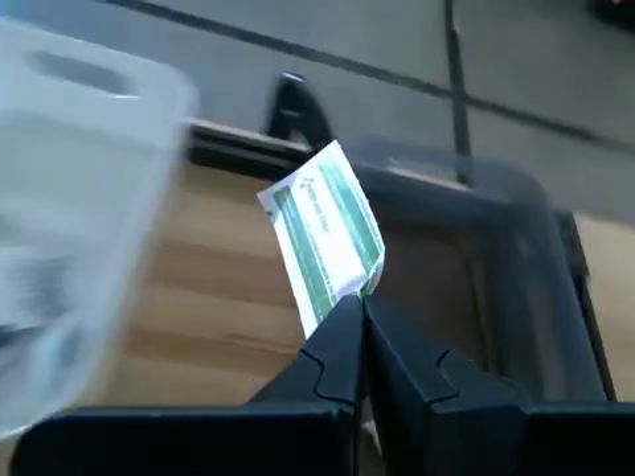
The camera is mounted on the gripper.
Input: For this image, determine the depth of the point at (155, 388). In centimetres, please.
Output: Roughly 23.6 centimetres.
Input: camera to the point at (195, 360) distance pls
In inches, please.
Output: Roughly 9.8 inches.
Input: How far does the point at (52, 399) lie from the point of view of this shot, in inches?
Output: Roughly 8.6 inches.
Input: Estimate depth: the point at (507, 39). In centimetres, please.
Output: Roughly 232.4 centimetres.
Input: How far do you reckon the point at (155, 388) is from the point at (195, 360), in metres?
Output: Roughly 0.025 metres.
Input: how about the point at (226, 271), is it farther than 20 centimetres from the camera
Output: Yes.
